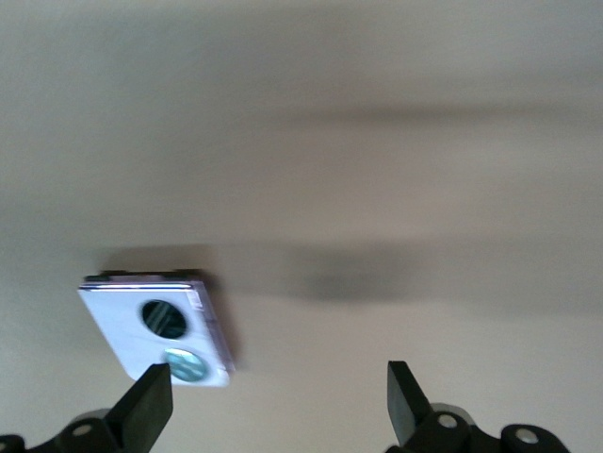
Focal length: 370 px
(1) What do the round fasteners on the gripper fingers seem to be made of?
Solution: They seem to be made of metal.
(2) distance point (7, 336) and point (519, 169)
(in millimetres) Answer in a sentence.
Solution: Taking depth into account, point (7, 336) and point (519, 169) are 363 mm apart.
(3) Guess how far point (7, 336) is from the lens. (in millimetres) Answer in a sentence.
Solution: In this image, the depth of point (7, 336) is roughly 281 mm.
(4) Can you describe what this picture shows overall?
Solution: A pale lavender device with two round, dark, glossy circles on it, which looks like a phone, is near a plain, light surface. Two black gripper fingers reach in from the bottom of the picture, and the left one overlaps the device's lower edge. Soft shadows fall across the otherwise empty background.
